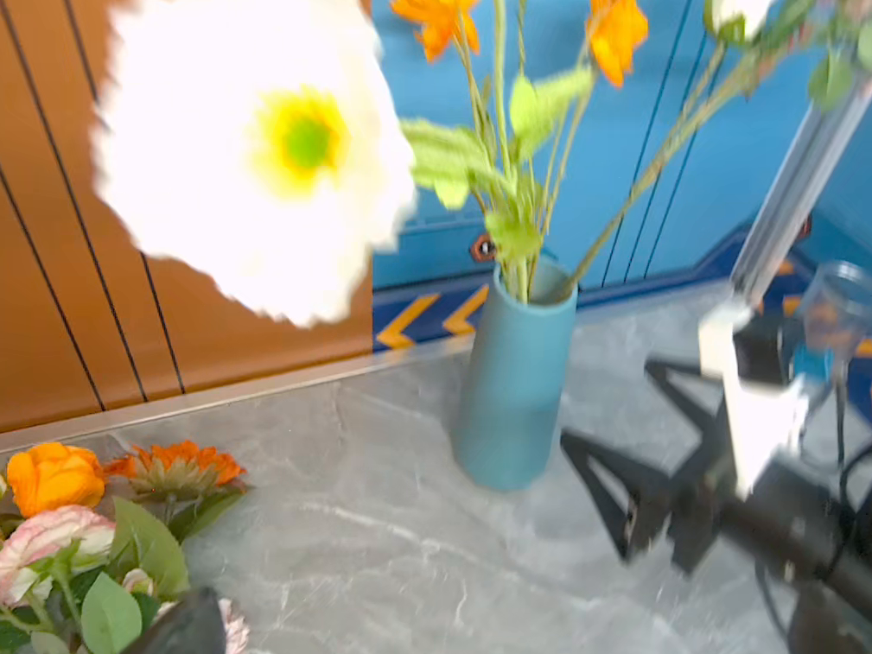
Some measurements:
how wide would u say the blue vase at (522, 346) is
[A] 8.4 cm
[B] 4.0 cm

A

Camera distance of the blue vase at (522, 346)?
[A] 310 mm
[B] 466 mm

B

